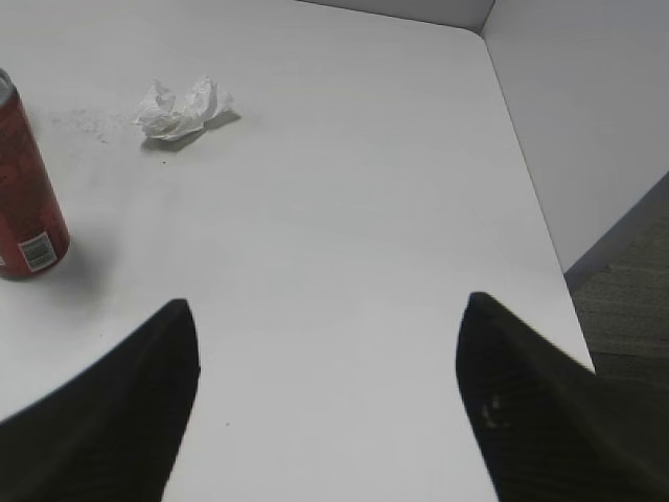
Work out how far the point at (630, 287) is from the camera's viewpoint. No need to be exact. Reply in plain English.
It's about 51 inches away.
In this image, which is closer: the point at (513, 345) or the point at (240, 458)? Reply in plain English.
It's the point at (513, 345).
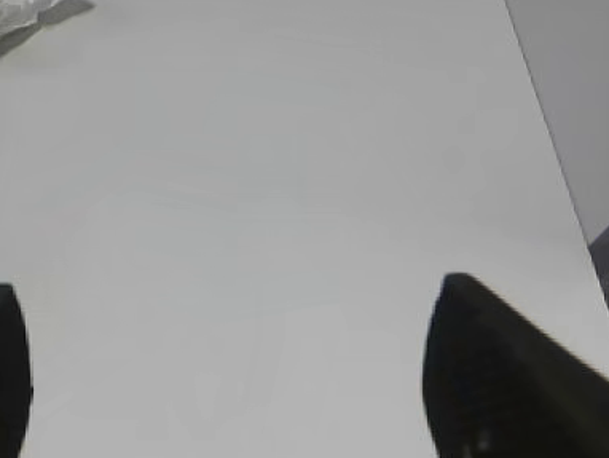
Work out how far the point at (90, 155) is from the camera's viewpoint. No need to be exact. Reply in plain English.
It's about 16 inches away.
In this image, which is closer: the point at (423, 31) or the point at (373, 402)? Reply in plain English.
It's the point at (373, 402).
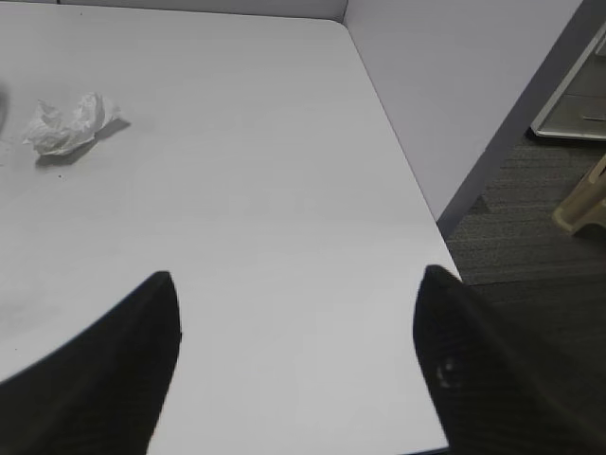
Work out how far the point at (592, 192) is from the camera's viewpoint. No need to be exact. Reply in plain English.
It's about 52 inches away.
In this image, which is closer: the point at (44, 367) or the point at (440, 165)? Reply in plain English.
It's the point at (44, 367).
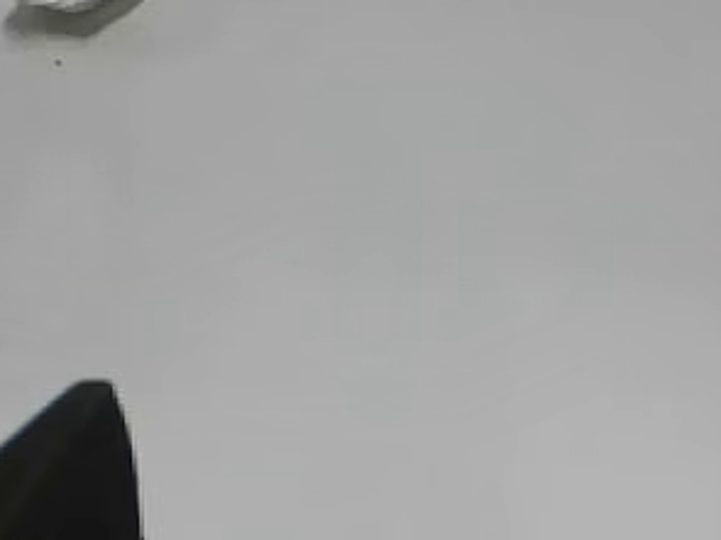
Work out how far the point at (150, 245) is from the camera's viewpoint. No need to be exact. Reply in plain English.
It's about 16 inches away.
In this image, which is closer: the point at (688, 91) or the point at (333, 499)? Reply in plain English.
It's the point at (333, 499).
